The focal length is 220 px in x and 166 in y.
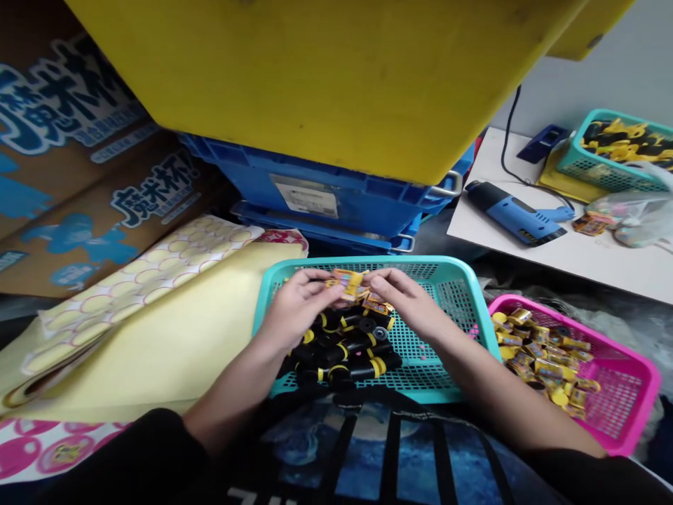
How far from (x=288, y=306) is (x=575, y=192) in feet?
2.689

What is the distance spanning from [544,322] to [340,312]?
1.827 feet

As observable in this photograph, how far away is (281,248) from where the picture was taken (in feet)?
1.664

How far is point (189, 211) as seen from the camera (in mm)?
557

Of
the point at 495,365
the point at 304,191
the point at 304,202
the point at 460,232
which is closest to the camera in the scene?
the point at 495,365

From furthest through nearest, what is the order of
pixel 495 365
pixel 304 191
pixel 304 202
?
pixel 304 202, pixel 304 191, pixel 495 365

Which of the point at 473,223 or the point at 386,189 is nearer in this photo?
the point at 386,189

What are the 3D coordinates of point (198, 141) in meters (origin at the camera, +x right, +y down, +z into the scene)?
(-0.182, -0.196, 0.306)

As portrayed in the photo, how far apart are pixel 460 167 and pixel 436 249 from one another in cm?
54.2

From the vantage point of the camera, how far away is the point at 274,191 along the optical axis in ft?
1.366

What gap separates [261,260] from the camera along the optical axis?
484 mm

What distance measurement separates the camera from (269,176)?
0.366 m

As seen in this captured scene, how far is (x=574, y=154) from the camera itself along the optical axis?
51.5 centimetres

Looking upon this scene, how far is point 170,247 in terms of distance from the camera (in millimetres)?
495

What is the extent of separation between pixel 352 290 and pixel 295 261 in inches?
6.83

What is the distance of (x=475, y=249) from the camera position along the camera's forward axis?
74.1cm

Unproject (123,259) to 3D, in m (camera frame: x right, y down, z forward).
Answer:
(-0.431, 0.020, 0.472)

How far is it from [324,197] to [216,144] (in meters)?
0.171

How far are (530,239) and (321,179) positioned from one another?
0.477 metres

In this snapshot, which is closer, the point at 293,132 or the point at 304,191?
the point at 293,132

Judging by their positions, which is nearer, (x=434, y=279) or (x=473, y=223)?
(x=434, y=279)

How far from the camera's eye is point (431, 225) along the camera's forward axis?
2.559 feet

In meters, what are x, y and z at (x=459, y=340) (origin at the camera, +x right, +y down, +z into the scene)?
(0.127, 0.120, 0.219)
